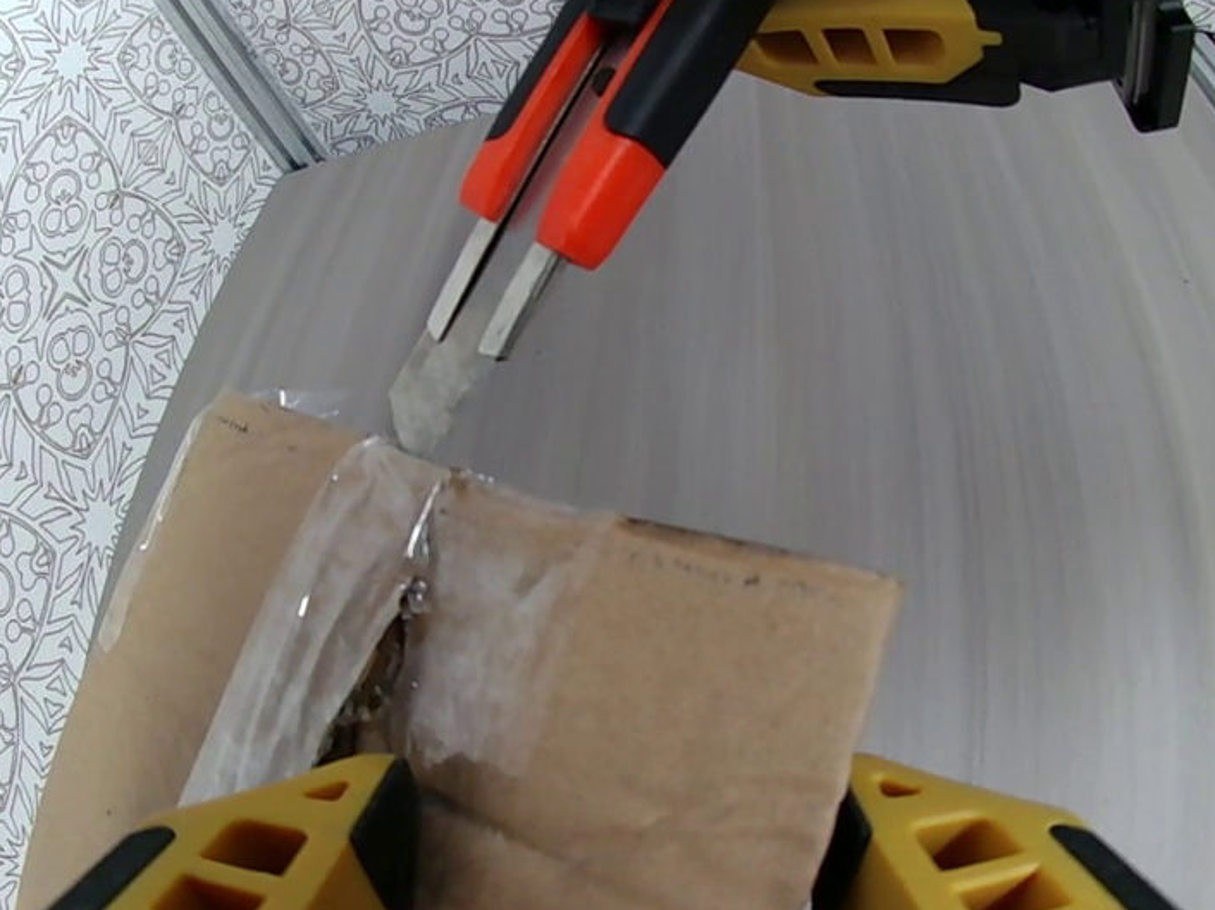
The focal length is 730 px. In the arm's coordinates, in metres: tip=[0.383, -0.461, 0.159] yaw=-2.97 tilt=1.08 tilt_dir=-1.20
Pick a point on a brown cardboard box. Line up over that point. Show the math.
Brown cardboard box: at (637, 702)
Where the gripper would land: (617, 803)
Offset right in the picture ≈ 0.008 m
Offset up in the picture ≈ 0.011 m
Picture right, in the arm's axes = (cos(yaw), sin(yaw)) = (cos(-2.97), sin(-2.97)) = (-0.985, -0.171)
Picture up, in the arm's axes = (-sin(yaw), cos(yaw)) = (0.171, -0.985)
Move = offset right × picture right + offset up × picture up = 0.008 × (-0.985, -0.171) + 0.011 × (0.171, -0.985) = (-0.006, -0.012) m
New position = tip + move = (0.383, -0.461) + (-0.006, -0.012) = (0.377, -0.473) m
Distance to move = √((-0.006)² + (-0.012)²) = 0.013 m
Already lined up (within 0.02 m)? 0.013 < 0.02, so yes
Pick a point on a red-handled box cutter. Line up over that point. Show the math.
Red-handled box cutter: at (690, 16)
Where the gripper would land: (617, 803)
Offset right in the picture ≈ 0.030 m
Offset up in the picture ≈ 0.091 m
Picture right, in the arm's axes = (cos(yaw), sin(yaw)) = (cos(-2.97), sin(-2.97)) = (-0.985, -0.171)
Picture up, in the arm's axes = (-sin(yaw), cos(yaw)) = (0.171, -0.985)
Move = offset right × picture right + offset up × picture up = 0.030 × (-0.985, -0.171) + 0.091 × (0.171, -0.985) = (-0.014, -0.095) m
New position = tip + move = (0.383, -0.461) + (-0.014, -0.095) = (0.369, -0.556) m
Distance to move = √((-0.014)² + (-0.095)²) = 0.096 m
Already lined up (within 0.02 m)? 0.096 ≥ 0.02, so no
